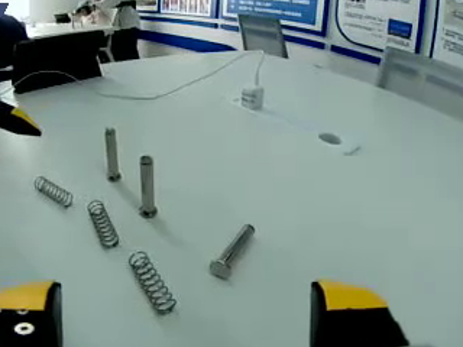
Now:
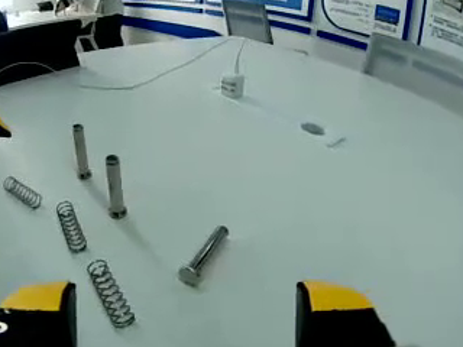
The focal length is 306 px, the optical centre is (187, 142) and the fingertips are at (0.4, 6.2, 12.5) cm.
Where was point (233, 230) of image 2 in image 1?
[257, 229]
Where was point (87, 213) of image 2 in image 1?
[118, 212]
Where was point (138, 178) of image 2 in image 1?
[164, 182]
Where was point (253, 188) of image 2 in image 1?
[275, 192]
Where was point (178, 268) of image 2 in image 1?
[209, 261]
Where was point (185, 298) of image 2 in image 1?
[215, 290]
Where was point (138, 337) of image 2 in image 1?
[174, 325]
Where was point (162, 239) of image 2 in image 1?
[192, 237]
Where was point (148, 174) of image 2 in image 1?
[175, 178]
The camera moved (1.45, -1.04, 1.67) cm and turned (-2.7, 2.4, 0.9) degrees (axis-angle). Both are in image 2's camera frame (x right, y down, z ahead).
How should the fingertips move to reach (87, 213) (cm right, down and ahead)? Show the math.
Same point in image 1: (118, 212)
Lens distortion: too large to triangulate
Depth: about 26.2 cm
Right of the camera: about -9.1 cm
Down from the camera: about 6.5 cm
Offset = (right, down, depth) - fingertips = (-9.1, 6.5, 26.2) - (0.4, 6.2, 12.5) = (-9.5, 0.3, 13.7) cm
Between the fingers? no
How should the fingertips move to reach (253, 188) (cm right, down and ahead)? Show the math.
Same point in image 1: (275, 192)
Lens distortion: small
Corrected for the turn = (275, 192) rotated by (2.7, -2.4, -0.9) degrees = (261, 176)
Parallax in y = 176 - 188 = -12 px
Pixels from centre = 176 - 142 = 34 px
Depth = (focal length * move down - pixels from centre * move ahead) / parallax = (306 * (-1.04) - 34 * 1.67) / (-12) = (-318.24 - 56.78) / (-12) = -375.02 / (-12) = 31.3 cm
Right of the camera: about 6.9 cm
Down from the camera: about 4.9 cm
Offset = (right, down, depth) - fingertips = (6.9, 4.9, 31.3) - (0.4, 6.2, 12.5) = (6.5, -1.3, 18.8) cm
Between the fingers? no
